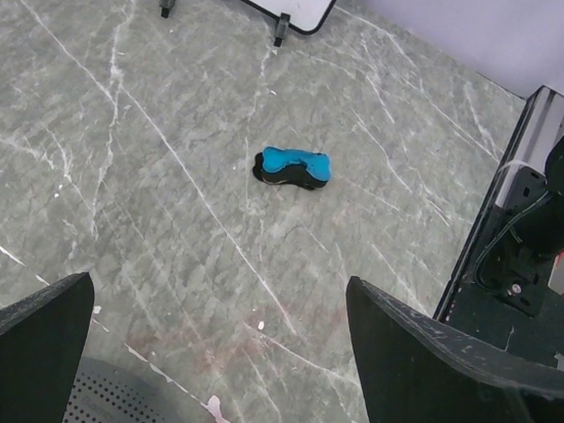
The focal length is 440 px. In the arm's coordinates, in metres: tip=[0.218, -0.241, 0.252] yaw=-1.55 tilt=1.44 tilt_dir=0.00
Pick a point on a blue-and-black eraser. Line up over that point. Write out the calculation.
Blue-and-black eraser: pixel (291, 166)
Going straight down, the gripper lands at: (177, 411)
Offset right in the picture ≈ 0.096 m
Offset up in the picture ≈ 0.239 m
Picture right, in the arm's axes = (cos(yaw), sin(yaw)) = (cos(-1.55), sin(-1.55)) = (0.021, -1.000)
Picture up, in the arm's axes = (-sin(yaw), cos(yaw)) = (1.000, 0.021)
Move = offset right × picture right + offset up × picture up = 0.096 × (0.021, -1.000) + 0.239 × (1.000, 0.021) = (0.241, -0.091) m
Goal = tip + move = (0.218, -0.241) + (0.241, -0.091) = (0.459, -0.332) m
Distance to move = √(0.241² + (-0.091)²) = 0.258 m
Lined up before the move (within 0.02 m)? 0.258 ≥ 0.02, so no
